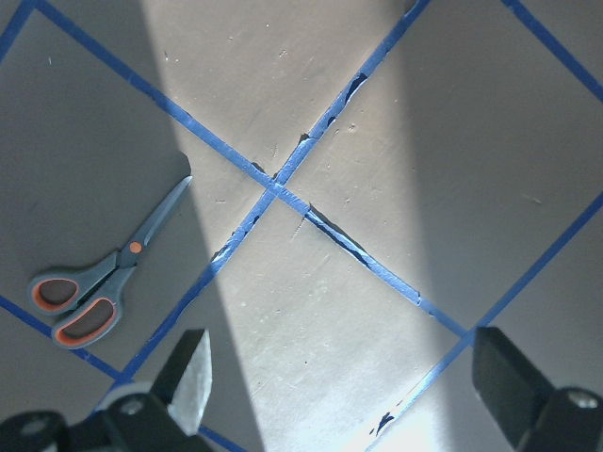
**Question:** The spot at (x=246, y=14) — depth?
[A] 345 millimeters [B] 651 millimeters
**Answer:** A

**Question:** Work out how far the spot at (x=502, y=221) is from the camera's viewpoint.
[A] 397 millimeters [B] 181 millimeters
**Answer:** A

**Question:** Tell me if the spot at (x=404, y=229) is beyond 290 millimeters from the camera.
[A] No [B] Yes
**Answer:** B

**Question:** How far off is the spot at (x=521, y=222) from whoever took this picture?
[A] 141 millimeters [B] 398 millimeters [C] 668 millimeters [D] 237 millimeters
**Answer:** B

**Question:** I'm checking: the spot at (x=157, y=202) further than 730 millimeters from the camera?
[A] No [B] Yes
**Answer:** A

